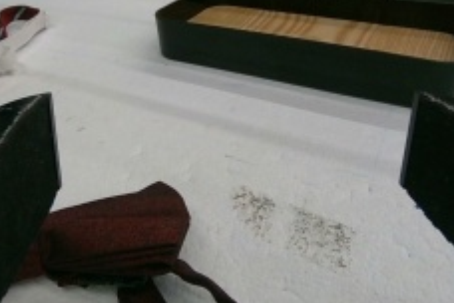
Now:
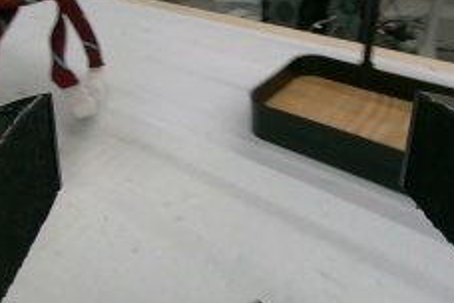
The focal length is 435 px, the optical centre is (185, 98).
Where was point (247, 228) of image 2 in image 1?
[152, 129]
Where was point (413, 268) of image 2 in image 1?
[317, 141]
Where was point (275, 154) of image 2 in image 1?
[185, 69]
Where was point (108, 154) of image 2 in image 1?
[8, 86]
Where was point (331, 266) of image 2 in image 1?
[237, 149]
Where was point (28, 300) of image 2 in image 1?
out of view
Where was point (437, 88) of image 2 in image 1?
out of view
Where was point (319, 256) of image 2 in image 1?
[225, 142]
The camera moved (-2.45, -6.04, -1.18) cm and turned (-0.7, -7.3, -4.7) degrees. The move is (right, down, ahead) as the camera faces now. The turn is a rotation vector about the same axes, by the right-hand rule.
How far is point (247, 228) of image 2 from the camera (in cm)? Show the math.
Same point in image 1: (152, 129)
Lens distortion: small
Without the rotation = (152, 129) rotated by (0.7, 7.3, 4.7) degrees = (205, 123)
Shift in y = 123 - 228 = -105 px
Pixels from centre = 123 - 98 = 25 px
Depth = (focal length * move down - pixels from centre * move ahead) / shift = (435 * (-6.04) - 25 * (-1.18)) / (-105) = (-2627.4 - (-29.5)) / (-105) = -2597.9 / (-105) = 24.7 cm
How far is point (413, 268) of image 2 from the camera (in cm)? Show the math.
Same point in image 1: (317, 141)
Lens distortion: small
Without the rotation = (317, 141) rotated by (0.7, 7.3, 4.7) degrees = (376, 151)
Shift in y = 151 - 268 = -117 px
Pixels from centre = 151 - 98 = 53 px
Depth = (focal length * move down - pixels from centre * move ahead) / shift = (435 * (-6.04) - 53 * (-1.18)) / (-117) = (-2627.4 - (-62.54)) / (-117) = -2564.86 / (-117) = 21.9 cm
